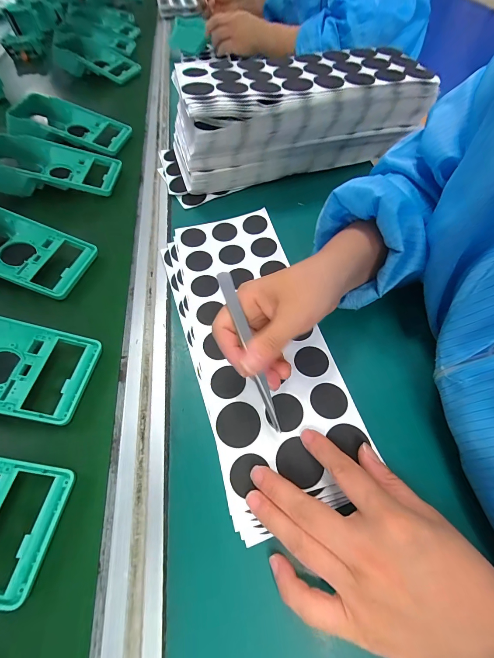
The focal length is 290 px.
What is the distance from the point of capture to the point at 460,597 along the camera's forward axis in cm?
13.6

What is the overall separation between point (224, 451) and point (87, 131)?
562 mm

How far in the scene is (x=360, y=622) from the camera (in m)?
0.148

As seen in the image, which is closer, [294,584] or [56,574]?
[294,584]

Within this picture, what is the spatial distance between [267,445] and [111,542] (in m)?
0.127

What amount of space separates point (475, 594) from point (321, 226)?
25.8 centimetres

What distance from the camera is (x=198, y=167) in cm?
35.7

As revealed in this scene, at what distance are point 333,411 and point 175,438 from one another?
12.9 cm

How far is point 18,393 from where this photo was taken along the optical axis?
0.245m

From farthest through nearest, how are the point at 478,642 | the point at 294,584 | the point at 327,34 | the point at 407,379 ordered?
the point at 327,34 > the point at 407,379 > the point at 294,584 > the point at 478,642

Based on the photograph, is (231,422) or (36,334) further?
(36,334)

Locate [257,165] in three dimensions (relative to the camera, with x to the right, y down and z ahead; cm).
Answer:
(1.3, -21.2, 37.8)

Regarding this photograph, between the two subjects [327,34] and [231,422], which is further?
[327,34]

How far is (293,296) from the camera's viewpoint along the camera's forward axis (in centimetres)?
20.9

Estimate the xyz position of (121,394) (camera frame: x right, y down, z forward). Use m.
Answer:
(-0.115, 0.060, 0.266)

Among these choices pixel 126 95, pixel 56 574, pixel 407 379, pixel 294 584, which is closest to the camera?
pixel 294 584

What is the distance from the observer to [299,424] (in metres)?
0.230

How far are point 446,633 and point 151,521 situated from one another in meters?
0.174

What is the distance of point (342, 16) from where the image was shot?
48.8cm

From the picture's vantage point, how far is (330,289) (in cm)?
21.5

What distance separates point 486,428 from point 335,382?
3.98 inches

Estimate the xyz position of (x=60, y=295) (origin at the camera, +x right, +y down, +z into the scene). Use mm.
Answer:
(-201, -37, 315)

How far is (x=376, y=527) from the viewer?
6.04 inches
